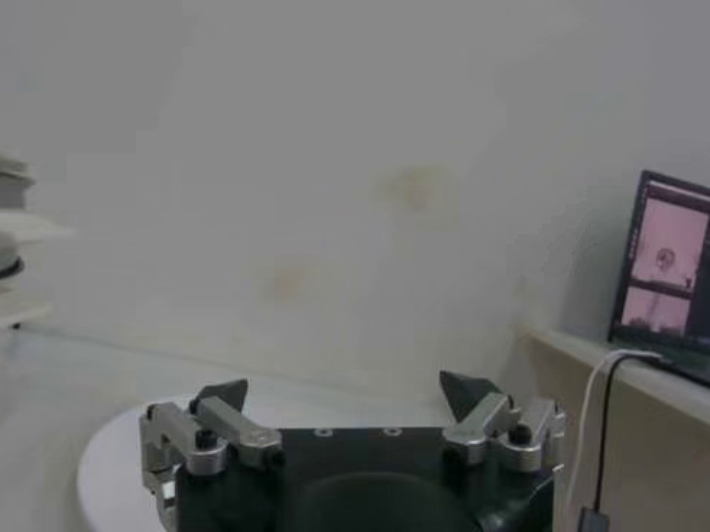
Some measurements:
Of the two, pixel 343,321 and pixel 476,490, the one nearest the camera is pixel 476,490.
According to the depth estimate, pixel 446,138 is 75.0 cm from the camera.
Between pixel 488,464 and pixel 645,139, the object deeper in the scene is pixel 645,139.
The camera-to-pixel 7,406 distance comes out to 43.6 cm.
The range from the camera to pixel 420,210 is 74.9 cm.
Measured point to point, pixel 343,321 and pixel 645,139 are 58.4 cm apart.
